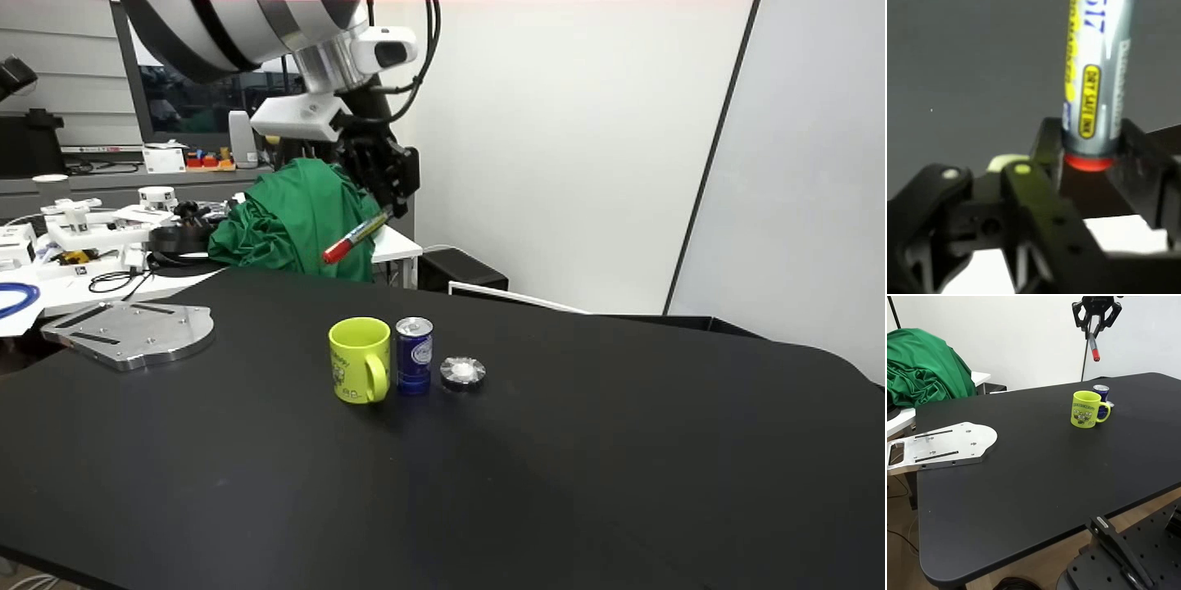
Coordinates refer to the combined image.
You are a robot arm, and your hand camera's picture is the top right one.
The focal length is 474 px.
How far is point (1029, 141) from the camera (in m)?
0.555
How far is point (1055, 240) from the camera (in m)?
0.091
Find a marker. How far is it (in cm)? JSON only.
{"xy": [1104, 0], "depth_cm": 13.6}
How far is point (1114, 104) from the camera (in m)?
0.149
